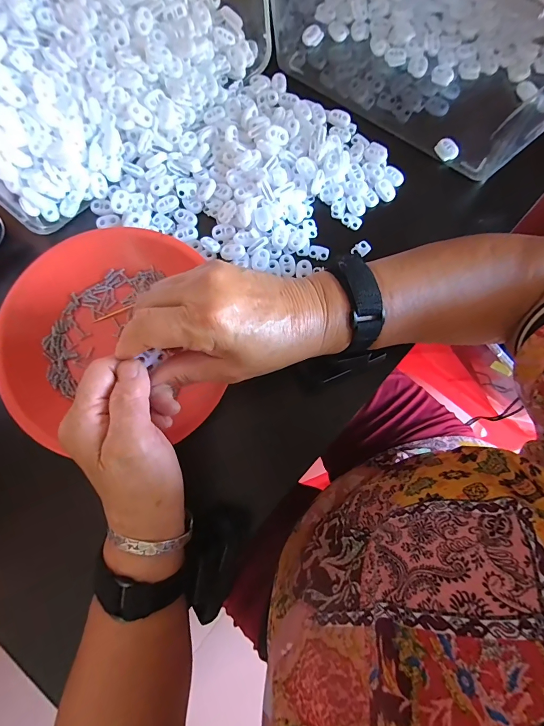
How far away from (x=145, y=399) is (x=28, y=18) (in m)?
0.342

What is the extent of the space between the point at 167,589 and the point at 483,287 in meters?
0.302

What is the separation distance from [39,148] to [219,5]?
22.6cm

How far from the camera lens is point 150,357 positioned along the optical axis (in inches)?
9.26

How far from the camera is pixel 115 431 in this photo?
20.1 centimetres

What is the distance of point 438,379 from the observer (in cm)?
64.2

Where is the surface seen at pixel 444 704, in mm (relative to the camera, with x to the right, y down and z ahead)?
(86, 171, 175)

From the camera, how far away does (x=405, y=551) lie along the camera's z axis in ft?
0.800

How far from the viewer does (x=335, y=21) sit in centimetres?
37.2

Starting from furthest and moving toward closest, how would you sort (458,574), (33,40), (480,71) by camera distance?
(480,71), (33,40), (458,574)

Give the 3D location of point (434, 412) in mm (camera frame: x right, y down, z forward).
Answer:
(229, 69, 494)

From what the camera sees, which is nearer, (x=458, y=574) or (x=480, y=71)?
(x=458, y=574)

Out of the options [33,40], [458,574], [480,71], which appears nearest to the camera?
[458,574]

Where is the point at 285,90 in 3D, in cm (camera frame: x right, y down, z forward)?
(1.4, -27.9, 36.0)

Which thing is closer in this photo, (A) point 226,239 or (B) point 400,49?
(A) point 226,239

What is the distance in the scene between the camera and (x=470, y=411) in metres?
0.631

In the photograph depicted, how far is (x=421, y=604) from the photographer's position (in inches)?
8.43

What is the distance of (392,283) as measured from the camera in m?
0.250

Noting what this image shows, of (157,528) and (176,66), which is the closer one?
(157,528)

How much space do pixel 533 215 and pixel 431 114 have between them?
16.30 inches

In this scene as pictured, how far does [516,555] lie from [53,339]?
375 millimetres

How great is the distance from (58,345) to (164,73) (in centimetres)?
26.7

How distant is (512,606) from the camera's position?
18.1 cm
